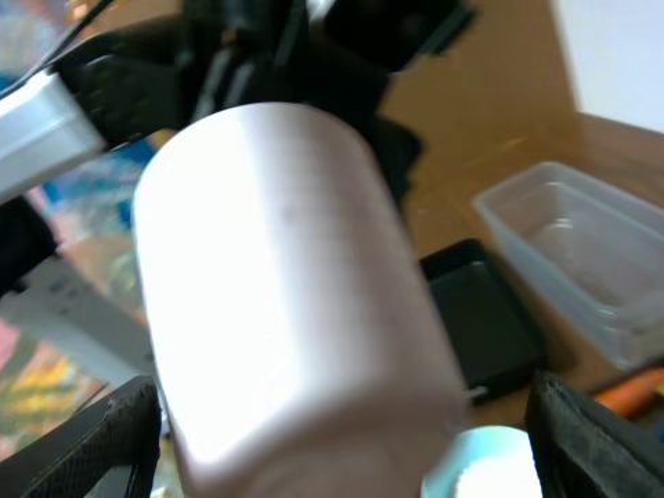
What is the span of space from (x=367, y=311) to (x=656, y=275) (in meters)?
0.555

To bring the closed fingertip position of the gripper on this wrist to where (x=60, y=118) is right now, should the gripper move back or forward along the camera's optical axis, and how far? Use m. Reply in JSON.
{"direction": "forward", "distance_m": 0.163}

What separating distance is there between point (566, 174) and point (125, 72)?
58.0cm

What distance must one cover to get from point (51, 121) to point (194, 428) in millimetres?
248

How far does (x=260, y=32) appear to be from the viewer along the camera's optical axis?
21.2 centimetres

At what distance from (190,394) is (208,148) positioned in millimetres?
54

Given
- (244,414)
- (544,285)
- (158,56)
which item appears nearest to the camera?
(244,414)

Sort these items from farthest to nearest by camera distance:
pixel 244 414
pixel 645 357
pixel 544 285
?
1. pixel 544 285
2. pixel 645 357
3. pixel 244 414

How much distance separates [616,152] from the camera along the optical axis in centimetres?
76.2

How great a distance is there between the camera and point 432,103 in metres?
0.915

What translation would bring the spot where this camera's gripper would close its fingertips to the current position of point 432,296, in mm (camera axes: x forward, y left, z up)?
(582, -150, -38)

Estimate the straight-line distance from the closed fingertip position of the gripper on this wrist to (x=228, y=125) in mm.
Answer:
70

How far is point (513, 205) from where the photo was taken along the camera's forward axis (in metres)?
0.672

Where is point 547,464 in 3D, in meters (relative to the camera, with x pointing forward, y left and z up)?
(0.085, -0.042, -0.042)

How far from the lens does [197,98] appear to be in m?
0.242

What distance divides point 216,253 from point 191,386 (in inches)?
1.00

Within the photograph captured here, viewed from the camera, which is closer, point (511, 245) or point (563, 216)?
point (511, 245)

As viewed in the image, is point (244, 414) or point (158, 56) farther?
point (158, 56)

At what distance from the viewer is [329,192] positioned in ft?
0.319

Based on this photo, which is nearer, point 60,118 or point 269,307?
point 269,307

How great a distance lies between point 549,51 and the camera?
901 millimetres

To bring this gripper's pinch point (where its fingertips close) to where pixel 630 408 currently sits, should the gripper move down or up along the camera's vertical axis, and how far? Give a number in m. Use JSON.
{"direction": "down", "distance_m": 0.110}

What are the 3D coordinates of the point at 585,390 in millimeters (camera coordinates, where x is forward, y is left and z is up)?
(440, -255, -142)

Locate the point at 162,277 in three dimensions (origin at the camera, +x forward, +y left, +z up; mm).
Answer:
(96, 36, -6)

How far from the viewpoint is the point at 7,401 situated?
124.1 centimetres

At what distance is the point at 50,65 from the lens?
9.68 inches

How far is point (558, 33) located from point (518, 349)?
2.318ft
